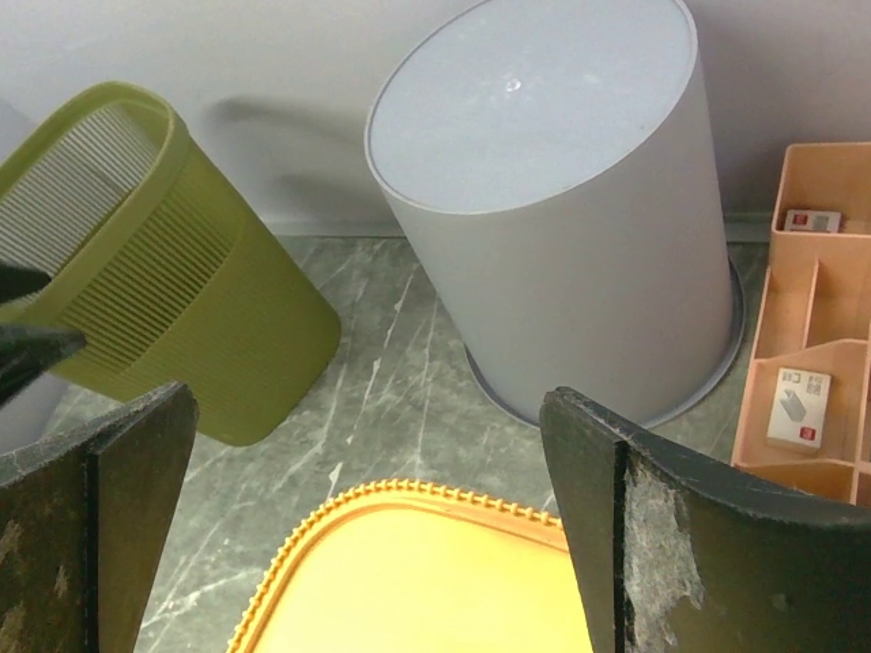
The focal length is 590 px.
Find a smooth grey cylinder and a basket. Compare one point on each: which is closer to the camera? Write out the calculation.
Smooth grey cylinder: at (538, 142), depth: about 31.2 cm
Basket: at (212, 282), depth: about 49.9 cm
Compare the depths: 31.2 < 49.9
Closer to the camera: smooth grey cylinder
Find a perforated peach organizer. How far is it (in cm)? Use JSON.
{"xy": [870, 275], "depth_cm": 39.1}
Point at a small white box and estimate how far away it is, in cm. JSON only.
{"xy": [802, 387], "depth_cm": 40.3}
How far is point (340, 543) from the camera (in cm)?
21.6
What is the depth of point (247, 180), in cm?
76.5
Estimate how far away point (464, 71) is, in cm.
36.8
